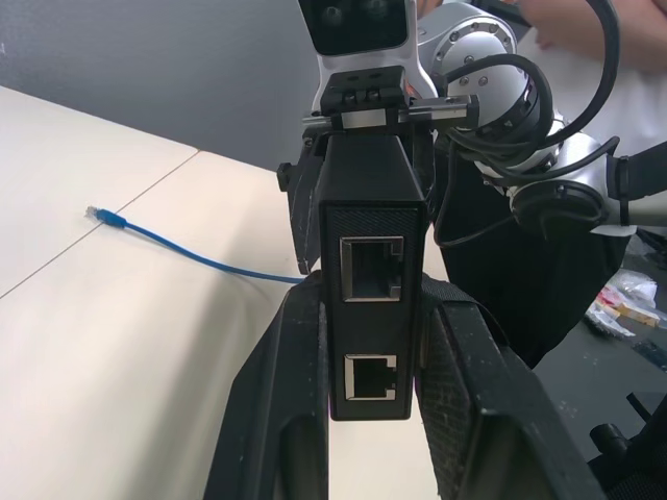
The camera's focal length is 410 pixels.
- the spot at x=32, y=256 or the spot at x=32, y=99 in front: The spot at x=32, y=256
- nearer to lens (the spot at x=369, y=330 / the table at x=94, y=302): The spot at x=369, y=330
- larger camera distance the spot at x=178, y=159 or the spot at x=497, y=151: The spot at x=178, y=159
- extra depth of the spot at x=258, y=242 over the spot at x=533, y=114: 19 cm
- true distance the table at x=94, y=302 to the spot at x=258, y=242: 18 cm
